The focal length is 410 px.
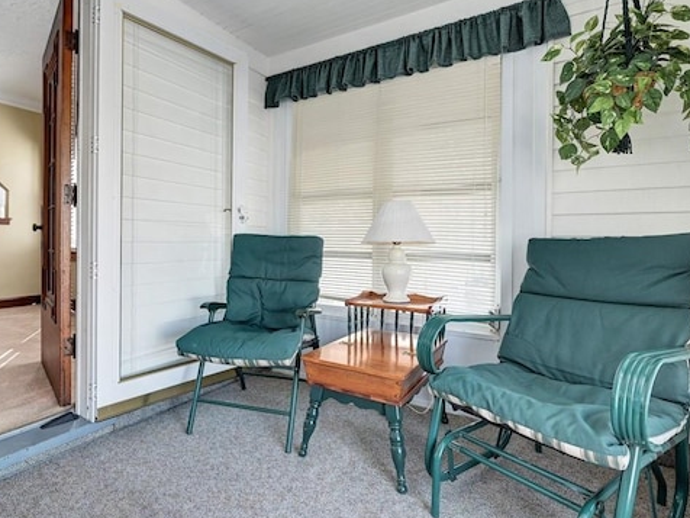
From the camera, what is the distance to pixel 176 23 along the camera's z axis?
2.35m

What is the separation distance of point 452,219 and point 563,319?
922 millimetres

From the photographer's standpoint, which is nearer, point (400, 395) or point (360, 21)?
point (400, 395)

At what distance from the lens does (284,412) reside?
2146mm

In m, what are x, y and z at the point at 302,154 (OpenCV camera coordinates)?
(-0.34, -0.82, 3.12)

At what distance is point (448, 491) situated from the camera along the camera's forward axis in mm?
1751

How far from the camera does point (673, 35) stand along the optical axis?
1.64 m

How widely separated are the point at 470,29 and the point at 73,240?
2589 millimetres

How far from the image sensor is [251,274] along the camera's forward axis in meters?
2.61

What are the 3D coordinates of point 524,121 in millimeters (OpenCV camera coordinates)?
(975, -766, 2341)

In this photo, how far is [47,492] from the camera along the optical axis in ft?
5.10

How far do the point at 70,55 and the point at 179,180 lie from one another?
0.87 metres

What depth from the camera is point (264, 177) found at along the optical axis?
3.20 metres

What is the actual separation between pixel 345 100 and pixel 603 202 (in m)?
1.71

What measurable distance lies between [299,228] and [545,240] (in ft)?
5.68

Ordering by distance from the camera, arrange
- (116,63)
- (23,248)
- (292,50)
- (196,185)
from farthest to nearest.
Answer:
(23,248) → (292,50) → (196,185) → (116,63)

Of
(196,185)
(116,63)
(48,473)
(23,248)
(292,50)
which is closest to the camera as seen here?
(48,473)

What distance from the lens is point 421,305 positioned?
227cm

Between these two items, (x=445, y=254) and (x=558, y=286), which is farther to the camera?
(x=445, y=254)

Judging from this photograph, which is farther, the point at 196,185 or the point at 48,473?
the point at 196,185

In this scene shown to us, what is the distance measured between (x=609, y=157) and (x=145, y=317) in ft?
8.67

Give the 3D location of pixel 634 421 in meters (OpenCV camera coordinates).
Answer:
(0.75, 0.42, 1.18)

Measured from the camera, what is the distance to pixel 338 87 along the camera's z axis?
2.85 m
